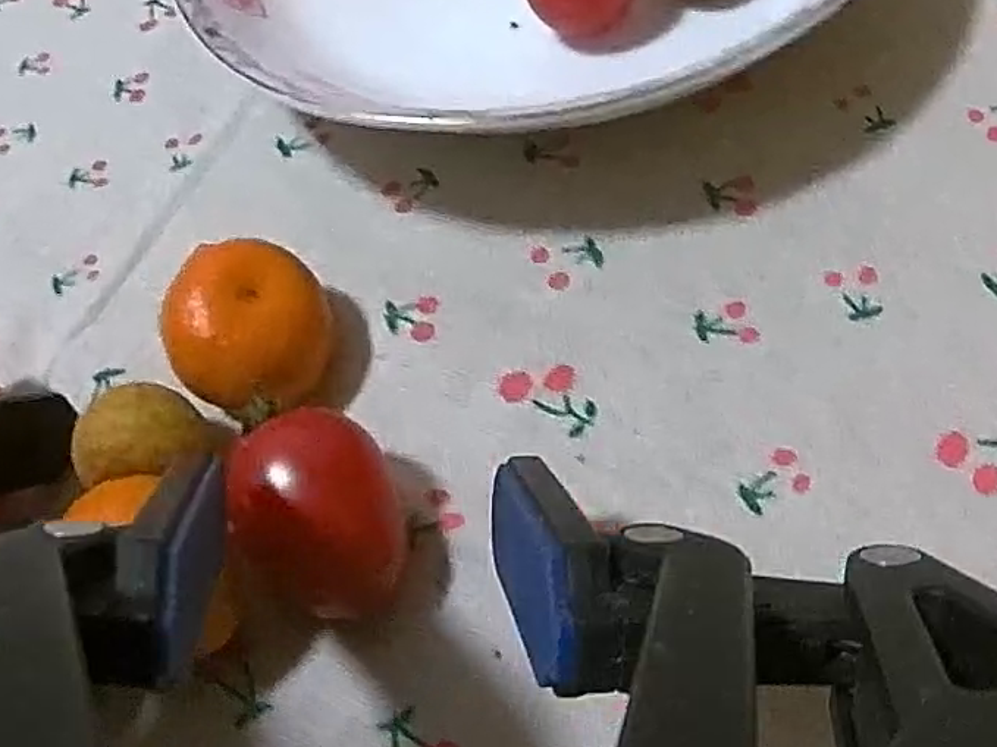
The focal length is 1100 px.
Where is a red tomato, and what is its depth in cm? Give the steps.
Location: (316, 514)
Opposite edges: (317, 408), (317, 615)
Size in the image = 615 − 408 = 207 px
Real size ≈ 3.5 cm
Depth = focal length × real size ÷ size in the image = 1100 × 3.5 ÷ 207 = 18.6 cm
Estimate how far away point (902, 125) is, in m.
0.209
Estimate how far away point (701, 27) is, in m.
0.232
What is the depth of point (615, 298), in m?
0.207
